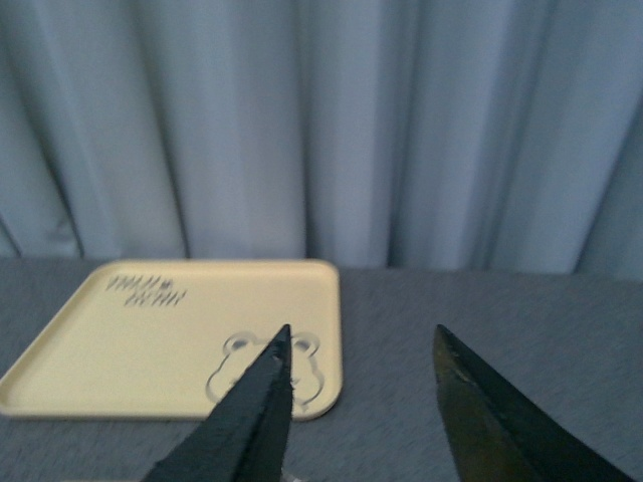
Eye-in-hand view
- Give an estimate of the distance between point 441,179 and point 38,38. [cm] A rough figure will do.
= 47
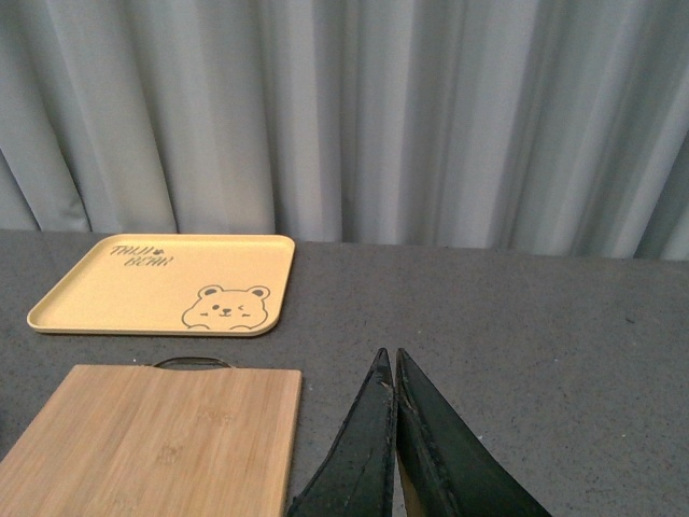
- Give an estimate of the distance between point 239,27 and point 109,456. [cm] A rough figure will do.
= 50
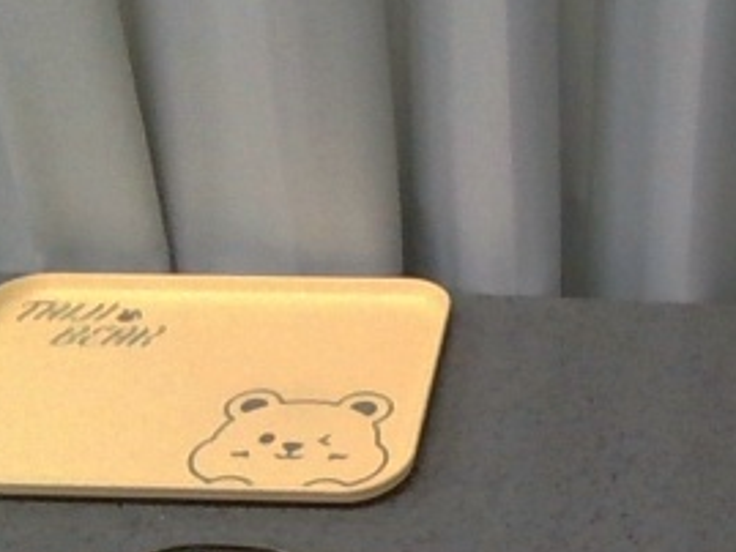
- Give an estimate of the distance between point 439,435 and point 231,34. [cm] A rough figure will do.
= 28
